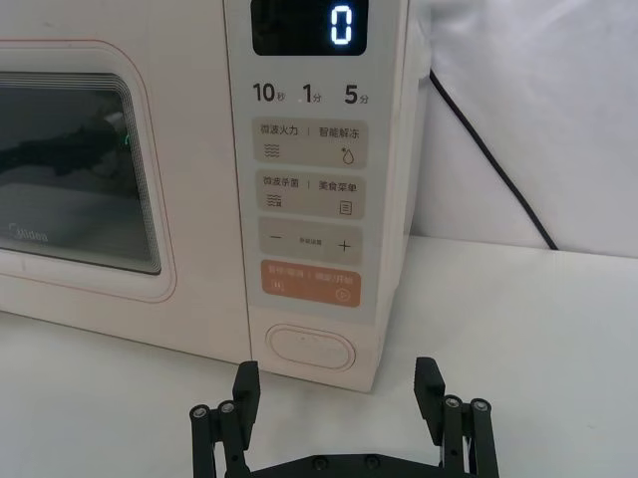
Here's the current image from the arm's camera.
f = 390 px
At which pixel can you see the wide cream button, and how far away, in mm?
x=311, y=348, 247 millimeters
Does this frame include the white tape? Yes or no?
no
